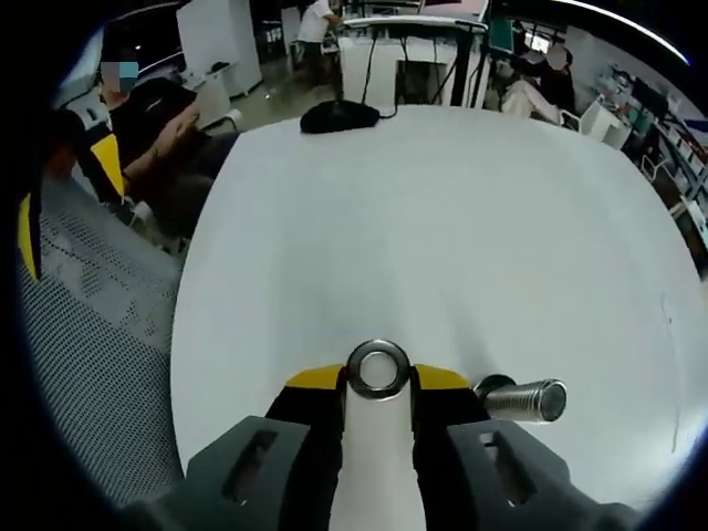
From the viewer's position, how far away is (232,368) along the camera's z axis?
13.2 centimetres

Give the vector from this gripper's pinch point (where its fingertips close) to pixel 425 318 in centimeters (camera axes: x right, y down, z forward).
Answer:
(2.5, -1.9, 2.3)

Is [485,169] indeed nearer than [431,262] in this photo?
No

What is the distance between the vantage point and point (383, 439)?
109 millimetres

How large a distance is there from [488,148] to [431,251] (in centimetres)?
20.8

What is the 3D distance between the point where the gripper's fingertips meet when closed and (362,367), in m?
0.019

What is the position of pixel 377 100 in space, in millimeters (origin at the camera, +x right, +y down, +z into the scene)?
(63, -1377, 1626)

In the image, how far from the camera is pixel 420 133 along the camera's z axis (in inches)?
11.08

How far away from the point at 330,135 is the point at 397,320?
0.860 feet

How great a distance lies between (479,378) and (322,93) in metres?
3.356

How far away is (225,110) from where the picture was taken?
7.275 ft

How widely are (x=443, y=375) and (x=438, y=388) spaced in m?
0.010

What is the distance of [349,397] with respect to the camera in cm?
12.4

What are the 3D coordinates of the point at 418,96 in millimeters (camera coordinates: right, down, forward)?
(478, -1649, 1853)

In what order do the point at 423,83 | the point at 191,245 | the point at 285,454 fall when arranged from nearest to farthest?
the point at 285,454, the point at 191,245, the point at 423,83

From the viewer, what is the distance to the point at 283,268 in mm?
174

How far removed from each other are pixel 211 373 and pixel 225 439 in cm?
11.9

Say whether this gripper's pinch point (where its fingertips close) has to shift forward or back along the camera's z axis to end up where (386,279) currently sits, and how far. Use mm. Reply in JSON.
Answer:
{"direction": "forward", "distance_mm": 39}

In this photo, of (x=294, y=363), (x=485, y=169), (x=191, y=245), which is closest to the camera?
(x=294, y=363)

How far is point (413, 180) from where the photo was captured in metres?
0.223

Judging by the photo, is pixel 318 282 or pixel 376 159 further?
pixel 376 159

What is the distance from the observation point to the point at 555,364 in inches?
4.80

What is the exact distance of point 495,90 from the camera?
1.904 meters

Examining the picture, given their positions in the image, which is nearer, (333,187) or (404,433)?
(404,433)

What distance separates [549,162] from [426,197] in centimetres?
25.4

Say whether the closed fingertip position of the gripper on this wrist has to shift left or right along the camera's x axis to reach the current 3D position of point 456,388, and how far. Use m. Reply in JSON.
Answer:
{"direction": "right", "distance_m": 0.024}

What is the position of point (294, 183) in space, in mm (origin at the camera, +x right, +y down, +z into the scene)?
(-80, -86, 230)
